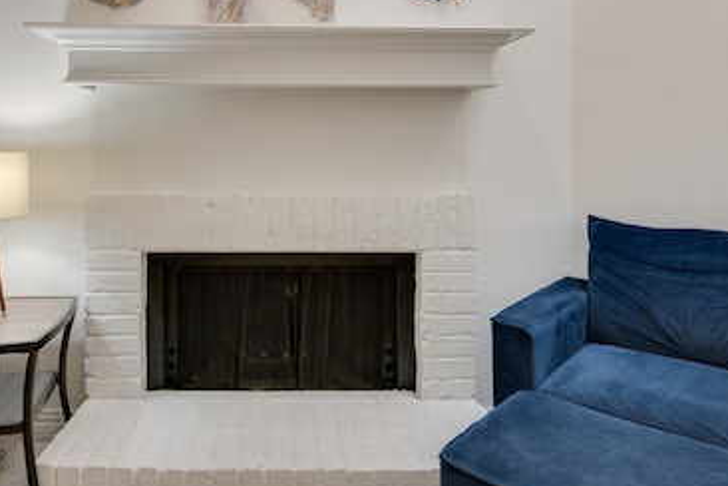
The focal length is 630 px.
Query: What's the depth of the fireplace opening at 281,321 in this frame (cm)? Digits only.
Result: 224.0
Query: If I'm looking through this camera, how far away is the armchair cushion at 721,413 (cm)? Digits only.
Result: 149.2
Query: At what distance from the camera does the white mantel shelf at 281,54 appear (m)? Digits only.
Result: 1.956
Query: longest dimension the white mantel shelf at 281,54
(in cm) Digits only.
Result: 156.2
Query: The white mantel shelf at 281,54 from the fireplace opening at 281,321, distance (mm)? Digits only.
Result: 947
